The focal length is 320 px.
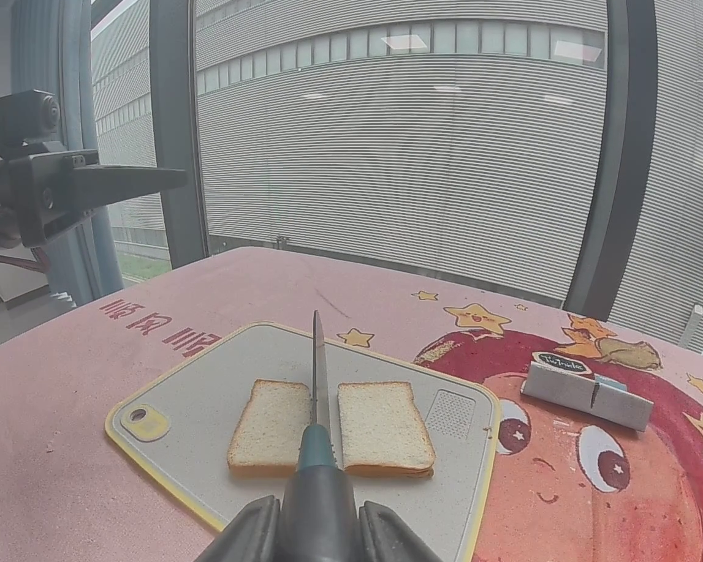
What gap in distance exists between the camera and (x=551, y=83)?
667 millimetres

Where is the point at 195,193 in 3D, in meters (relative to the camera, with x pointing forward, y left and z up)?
(1.259, 0.650, 0.391)

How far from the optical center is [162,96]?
1.029 meters

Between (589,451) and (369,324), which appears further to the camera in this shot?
(369,324)

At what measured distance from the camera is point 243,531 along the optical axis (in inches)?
2.26

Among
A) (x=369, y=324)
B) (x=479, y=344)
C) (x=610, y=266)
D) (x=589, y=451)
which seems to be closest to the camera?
(x=589, y=451)

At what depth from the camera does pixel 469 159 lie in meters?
0.820

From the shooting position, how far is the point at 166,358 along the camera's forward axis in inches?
10.50

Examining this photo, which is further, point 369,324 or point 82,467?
point 369,324

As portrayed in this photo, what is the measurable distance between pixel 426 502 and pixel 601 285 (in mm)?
687

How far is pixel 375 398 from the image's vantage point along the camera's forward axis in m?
0.213

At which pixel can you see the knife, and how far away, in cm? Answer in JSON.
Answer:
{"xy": [317, 461], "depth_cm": 8.1}

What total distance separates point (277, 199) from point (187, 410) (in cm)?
102.7

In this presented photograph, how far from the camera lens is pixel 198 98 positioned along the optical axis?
1.157 metres

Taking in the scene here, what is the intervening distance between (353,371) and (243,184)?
1.114m

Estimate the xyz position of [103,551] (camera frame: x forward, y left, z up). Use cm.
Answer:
(9.5, 12.7, -13.5)

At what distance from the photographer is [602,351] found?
1.064 feet

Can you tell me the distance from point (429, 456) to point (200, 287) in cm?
39.3
